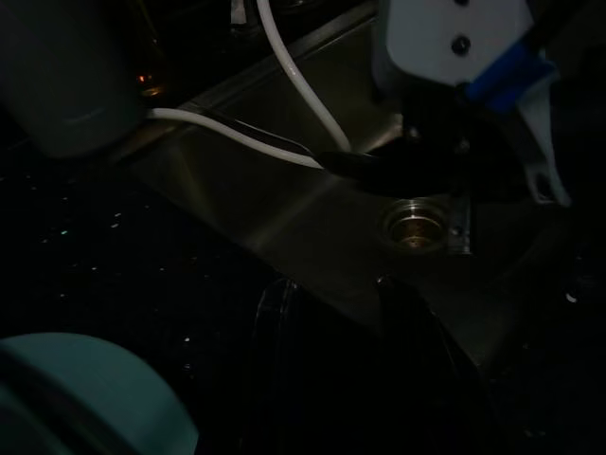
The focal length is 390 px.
How far are the spot at (342, 150) and the spot at (195, 282) from each other? In inches, please. Spell it out.
nine inches

Need to know the nearer one: the spot at (30, 352) or the spot at (312, 45).
the spot at (30, 352)

Q: distance between the sink drain at pixel (414, 227) and the spot at (354, 57)? In inches, please. Spell it out.
ten inches

